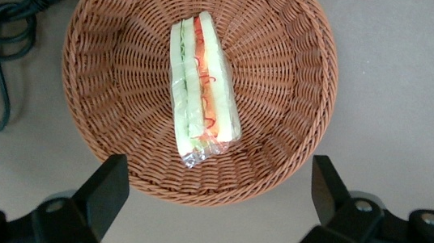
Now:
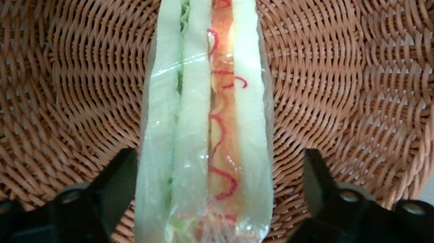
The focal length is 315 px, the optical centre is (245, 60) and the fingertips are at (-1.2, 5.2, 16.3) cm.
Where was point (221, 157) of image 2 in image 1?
[207, 113]
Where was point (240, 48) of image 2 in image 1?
[210, 63]
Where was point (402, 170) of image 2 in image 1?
[313, 127]
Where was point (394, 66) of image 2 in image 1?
[307, 66]
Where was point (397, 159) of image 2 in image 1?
[310, 120]
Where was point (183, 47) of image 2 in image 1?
[184, 68]
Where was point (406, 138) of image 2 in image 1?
[314, 108]
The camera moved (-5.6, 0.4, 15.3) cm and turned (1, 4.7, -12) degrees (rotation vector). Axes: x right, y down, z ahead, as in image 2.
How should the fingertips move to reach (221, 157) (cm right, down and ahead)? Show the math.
In image 1: (207, 113)
Lens distortion: small
Corrected for the turn = (207, 113) rotated by (-1, -4.7, 12) degrees = (169, 108)
Parallax in x = 169 − 221 = -52 px
Pixels from centre = 169 − 245 = -76 px
Depth = (focal length × move right − pixels from centre × move ahead) ÷ parallax = (315 × (-5.6) − (-76) × 15.3) ÷ (-52) = (-1764 − (-1162.8)) ÷ (-52) = -601.2 ÷ (-52) = 11.6 cm
Right of the camera = (x − centre x) × depth ÷ focal length = (221 − 245) × 11.6 ÷ 315 = -0.9 cm
Down from the camera = (y − centre y) × depth ÷ focal length = (157 − 60) × 11.6 ÷ 315 = 3.6 cm
From the fingertips = (right, down, depth) − fingertips = (-0.9, 3.6, 11.6) − (-1.2, 5.2, 16.3) = (0.3, -1.6, -4.7) cm
Between the fingers? no
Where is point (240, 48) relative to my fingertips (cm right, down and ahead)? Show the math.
In image 1: (210, 63)
Lens distortion: small
Corrected for the turn = (210, 63) rotated by (-1, -4.7, 12) degrees = (183, 58)
Parallax in x = 183 − 240 = -57 px
Pixels from centre = 183 − 245 = -62 px
Depth = (focal length × move right − pixels from centre × move ahead) ÷ parallax = (315 × (-5.6) − (-62) × 15.3) ÷ (-57) = (-1764 − (-948.6)) ÷ (-57) = -815.4 ÷ (-57) = 14.3 cm
Right of the camera = (x − centre x) × depth ÷ focal length = (240 − 245) × 14.3 ÷ 315 = -0.2 cm
Down from the camera = (y − centre y) × depth ÷ focal length = (48 − 60) × 14.3 ÷ 315 = -0.5 cm
From the fingertips = (right, down, depth) − fingertips = (-0.2, -0.5, 14.3) − (-1.2, 5.2, 16.3) = (1.0, -5.7, -2.0) cm
Between the fingers? no
